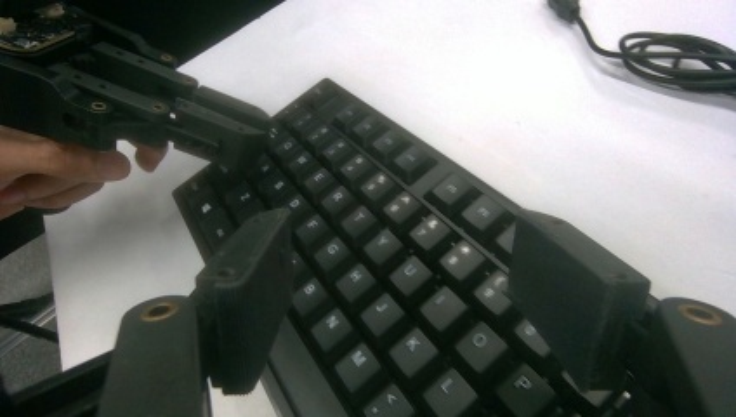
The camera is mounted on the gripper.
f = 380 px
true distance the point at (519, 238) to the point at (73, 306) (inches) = 10.1
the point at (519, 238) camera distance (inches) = 3.7
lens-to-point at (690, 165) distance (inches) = 6.7
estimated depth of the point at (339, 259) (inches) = 6.6
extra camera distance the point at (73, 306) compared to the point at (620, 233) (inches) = 2.4
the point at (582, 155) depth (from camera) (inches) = 7.5
